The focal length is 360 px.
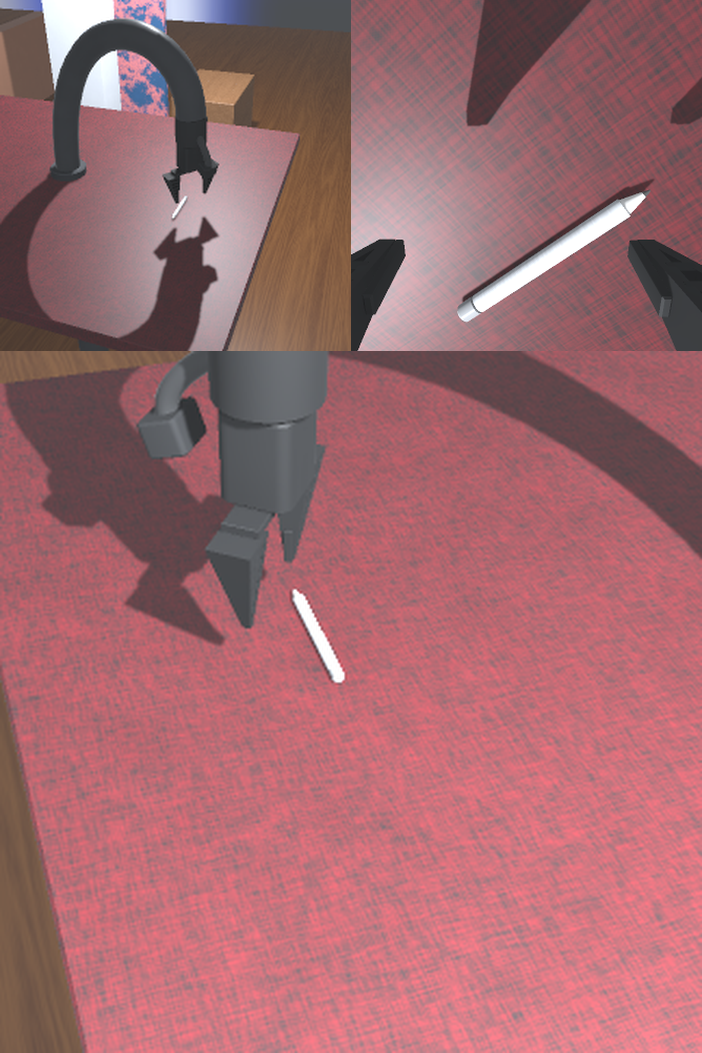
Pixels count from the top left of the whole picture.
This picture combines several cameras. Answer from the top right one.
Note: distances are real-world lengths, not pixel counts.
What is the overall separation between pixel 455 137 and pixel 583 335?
10.7 cm

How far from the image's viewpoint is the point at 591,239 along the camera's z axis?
0.139 meters

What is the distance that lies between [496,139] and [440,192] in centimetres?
3.1

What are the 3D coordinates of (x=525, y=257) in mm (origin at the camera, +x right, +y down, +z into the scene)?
(0, 34, 150)

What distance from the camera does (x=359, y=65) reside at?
0.396 feet

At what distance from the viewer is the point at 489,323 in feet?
0.531

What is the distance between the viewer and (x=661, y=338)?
167 millimetres

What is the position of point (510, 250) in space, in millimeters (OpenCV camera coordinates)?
(-7, 31, 149)

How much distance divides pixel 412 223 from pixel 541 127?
65mm

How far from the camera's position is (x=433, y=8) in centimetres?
11.5

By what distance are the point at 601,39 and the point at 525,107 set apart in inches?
1.34

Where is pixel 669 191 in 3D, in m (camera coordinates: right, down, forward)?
(0.055, 0.006, 0.142)

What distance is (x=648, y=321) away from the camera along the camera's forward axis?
0.537 ft

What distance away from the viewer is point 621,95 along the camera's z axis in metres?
0.128

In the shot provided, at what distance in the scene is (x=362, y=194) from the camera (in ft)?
0.452

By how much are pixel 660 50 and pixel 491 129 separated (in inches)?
2.52

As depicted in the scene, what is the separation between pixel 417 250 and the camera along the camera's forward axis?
0.484 ft
